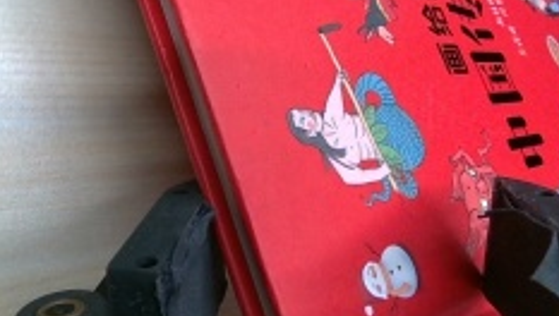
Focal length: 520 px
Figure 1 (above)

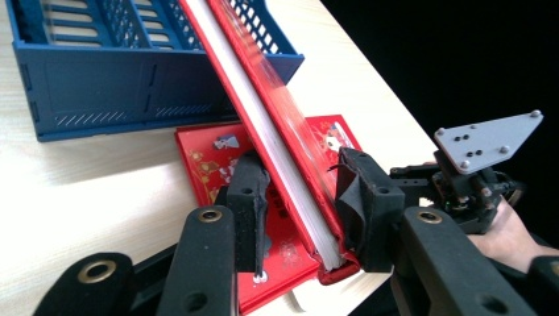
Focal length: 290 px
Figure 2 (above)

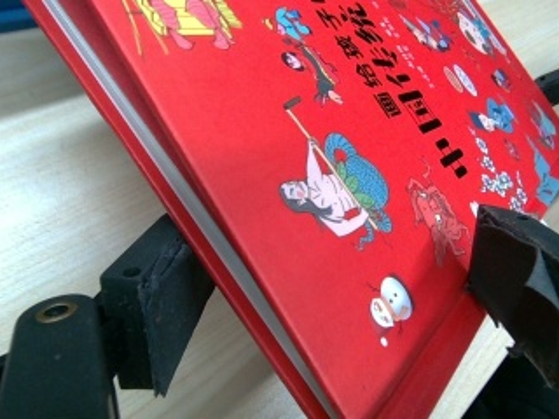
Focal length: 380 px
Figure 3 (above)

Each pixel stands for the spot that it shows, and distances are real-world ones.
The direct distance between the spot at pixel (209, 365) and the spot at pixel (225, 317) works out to 0.7 inches.
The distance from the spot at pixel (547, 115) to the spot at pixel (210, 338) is 9.2 inches.
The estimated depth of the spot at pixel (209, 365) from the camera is 5.6 inches.
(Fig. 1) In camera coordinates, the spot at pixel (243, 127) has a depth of 3.5 inches.
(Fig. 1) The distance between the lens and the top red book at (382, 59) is 4.7 inches.
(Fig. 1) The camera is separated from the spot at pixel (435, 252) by 3.9 inches.
